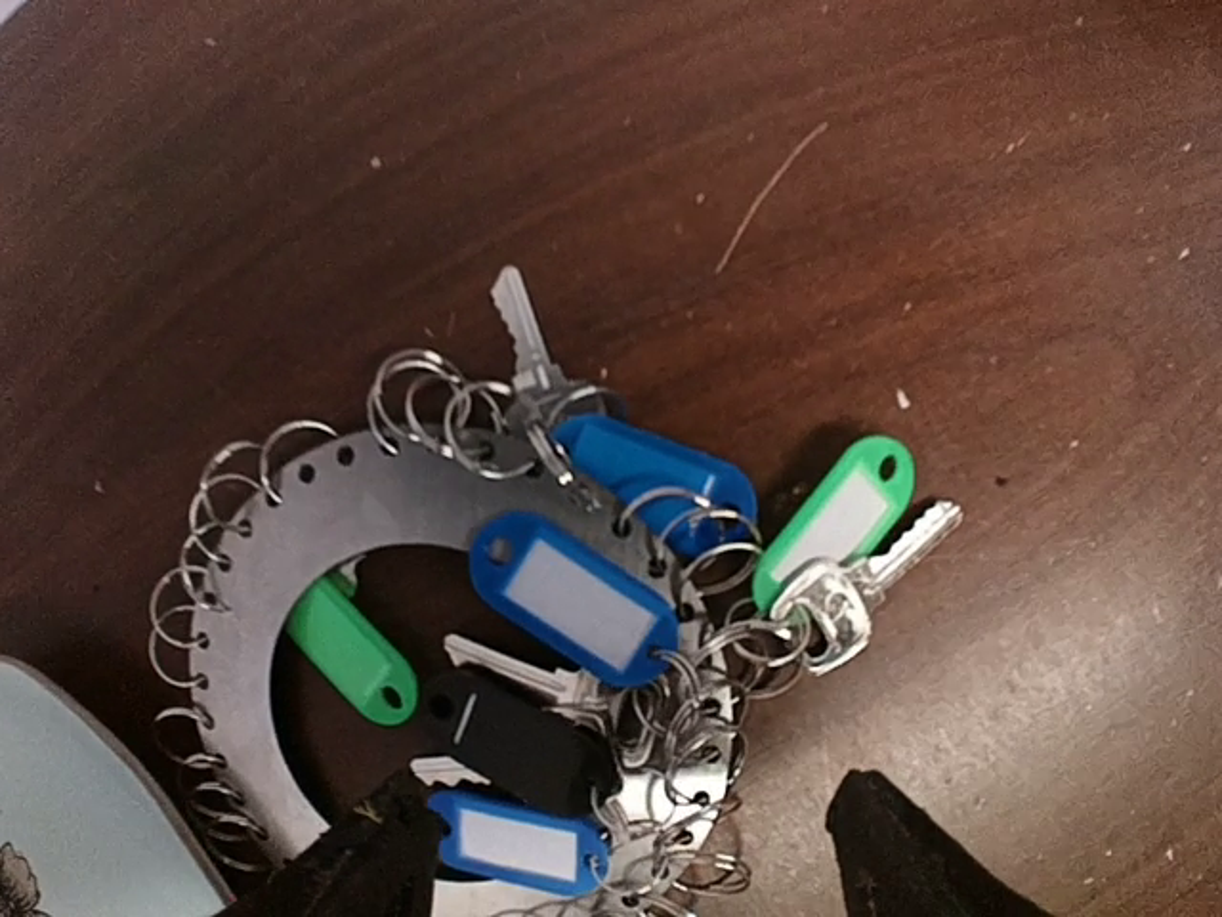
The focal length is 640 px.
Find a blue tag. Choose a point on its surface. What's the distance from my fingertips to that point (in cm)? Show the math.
Where the fingertips would meet: pixel (635, 806), depth ≈ 9.3 cm
Blue tag: pixel (537, 574), depth ≈ 13.3 cm
Ahead = object depth - fingertip depth = 13.3 - 9.3 = 4.0 cm
Right of the fingertips ≈ -2.0 cm
Down from the fingertips ≈ -3.2 cm
Distance = √(ahead² + right² + down²) = √(4.0² + (-2.0)² + (-3.2)²) = 5.5 cm
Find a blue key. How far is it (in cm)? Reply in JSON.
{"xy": [631, 459], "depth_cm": 13.8}
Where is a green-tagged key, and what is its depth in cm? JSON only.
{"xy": [860, 501], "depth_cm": 13.5}
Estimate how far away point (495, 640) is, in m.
0.144
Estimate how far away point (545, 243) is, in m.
0.150
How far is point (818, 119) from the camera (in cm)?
14.9
